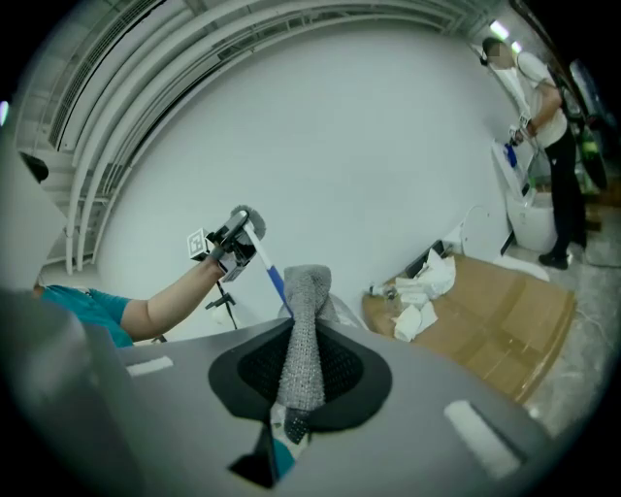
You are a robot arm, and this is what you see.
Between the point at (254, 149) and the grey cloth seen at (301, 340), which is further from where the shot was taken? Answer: It would be the point at (254, 149).
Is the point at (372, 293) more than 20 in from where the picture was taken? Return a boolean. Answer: True
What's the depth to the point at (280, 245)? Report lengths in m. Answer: Roughly 0.782 m from the viewpoint.
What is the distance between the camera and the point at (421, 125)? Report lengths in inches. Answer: That's 25.7 in.
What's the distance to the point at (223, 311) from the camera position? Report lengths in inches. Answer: It's roughly 29.6 in from the lens.
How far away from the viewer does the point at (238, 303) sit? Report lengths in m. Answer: Its depth is about 0.847 m.
